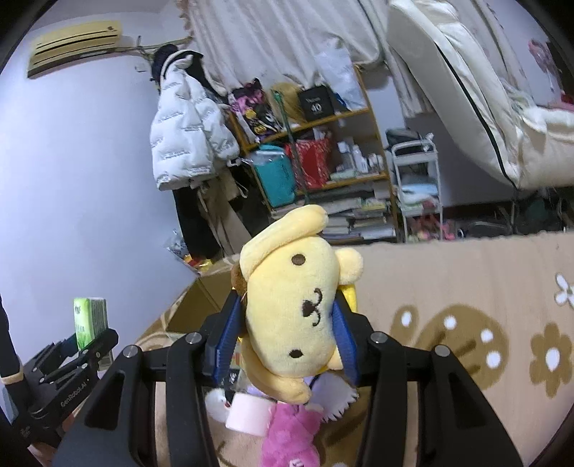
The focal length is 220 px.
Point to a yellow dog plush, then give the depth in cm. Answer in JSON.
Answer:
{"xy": [298, 316], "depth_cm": 10.1}

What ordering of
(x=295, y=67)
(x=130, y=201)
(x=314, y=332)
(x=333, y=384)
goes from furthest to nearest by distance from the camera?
(x=130, y=201) > (x=295, y=67) > (x=333, y=384) > (x=314, y=332)

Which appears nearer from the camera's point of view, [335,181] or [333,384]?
[333,384]

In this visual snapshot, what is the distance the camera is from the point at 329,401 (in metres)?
0.202

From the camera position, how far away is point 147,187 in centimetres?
117.0

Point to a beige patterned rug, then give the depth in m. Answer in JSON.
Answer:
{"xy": [466, 287], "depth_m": 0.288}

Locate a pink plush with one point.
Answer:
(290, 434)

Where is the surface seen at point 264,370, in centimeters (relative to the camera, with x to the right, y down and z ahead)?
(-1.2, 7.4, 10.7)

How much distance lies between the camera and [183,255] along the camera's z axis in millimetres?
1255

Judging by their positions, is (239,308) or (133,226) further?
(133,226)

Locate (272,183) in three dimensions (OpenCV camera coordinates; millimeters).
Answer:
(-70, -285, 1121)

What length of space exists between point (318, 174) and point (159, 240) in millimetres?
1026

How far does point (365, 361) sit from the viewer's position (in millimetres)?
66

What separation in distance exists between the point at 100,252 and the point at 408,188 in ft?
5.232

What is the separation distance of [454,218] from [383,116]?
0.765m

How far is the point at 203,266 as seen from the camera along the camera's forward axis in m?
1.302

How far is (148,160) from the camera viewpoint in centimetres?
117.2

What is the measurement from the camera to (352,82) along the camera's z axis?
787 millimetres

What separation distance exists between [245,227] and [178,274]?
0.562m

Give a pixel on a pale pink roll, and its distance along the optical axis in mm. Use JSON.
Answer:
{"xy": [249, 412], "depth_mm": 191}

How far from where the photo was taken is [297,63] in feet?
3.061
